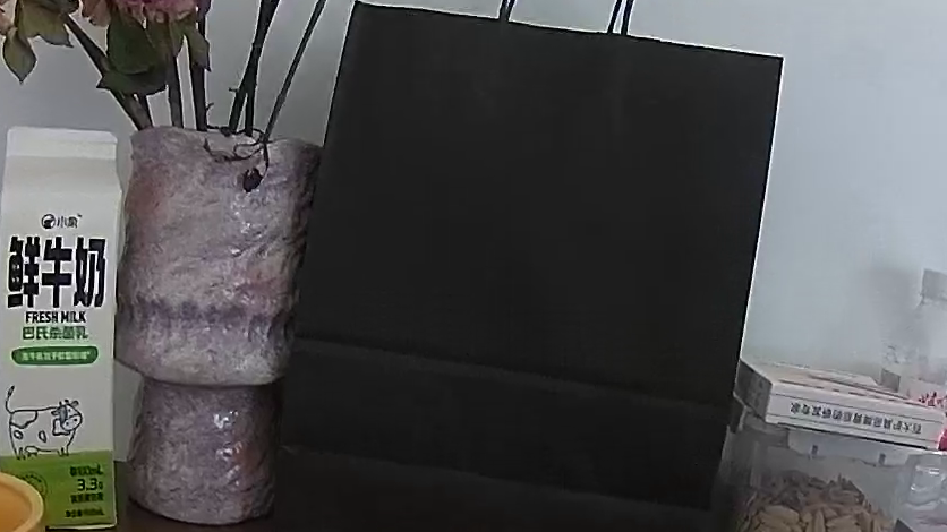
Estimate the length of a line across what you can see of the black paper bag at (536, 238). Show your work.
True size ≈ 24.9 cm
Endpoints: (314, 205), (751, 271)
Size in pixels = √((751 - 314)² + (271 - 205)²) = 442 px
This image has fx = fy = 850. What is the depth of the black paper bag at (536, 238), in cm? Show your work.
Distance = focal length · true size / size in pixels = 850 · 24.9 / 442 = 47.9 cm
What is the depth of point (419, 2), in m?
0.538
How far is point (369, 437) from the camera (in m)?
0.485
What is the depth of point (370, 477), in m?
0.487
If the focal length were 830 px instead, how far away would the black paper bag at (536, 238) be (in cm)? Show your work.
Distance = focal length · true size / size in pixels = 830 · 24.9 / 442 = 46.8 cm
